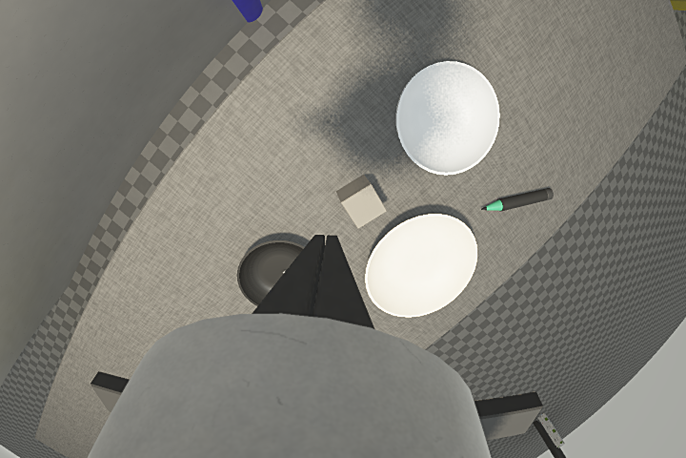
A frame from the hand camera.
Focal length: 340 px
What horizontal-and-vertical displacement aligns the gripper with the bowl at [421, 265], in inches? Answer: right 4.6, then down 6.9
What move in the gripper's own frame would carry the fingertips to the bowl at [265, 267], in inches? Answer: left 4.0, then down 6.1, then forward 9.1
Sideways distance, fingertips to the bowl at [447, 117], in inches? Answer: right 5.2
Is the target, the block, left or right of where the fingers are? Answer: right
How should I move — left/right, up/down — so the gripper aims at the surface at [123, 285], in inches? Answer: left 12.7, then down 6.9
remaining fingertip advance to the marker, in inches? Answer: 11.2
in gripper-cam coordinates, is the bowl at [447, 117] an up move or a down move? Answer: up
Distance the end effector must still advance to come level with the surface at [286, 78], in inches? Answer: 9.4
